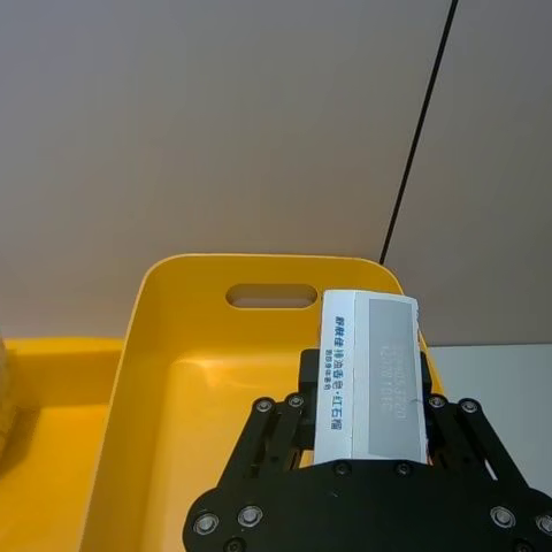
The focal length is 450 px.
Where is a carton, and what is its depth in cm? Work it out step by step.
Location: (368, 334)
Edges: (317, 377), (421, 377)
Apparent span = 421 - 317 = 104 px
True span ≈ 3.3 cm
Depth = focal length * true span / apparent span = 450 * 3.3 / 104 = 14.3 cm
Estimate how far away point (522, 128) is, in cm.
33.2
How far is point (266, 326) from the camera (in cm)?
42.2
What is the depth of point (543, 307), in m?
0.478
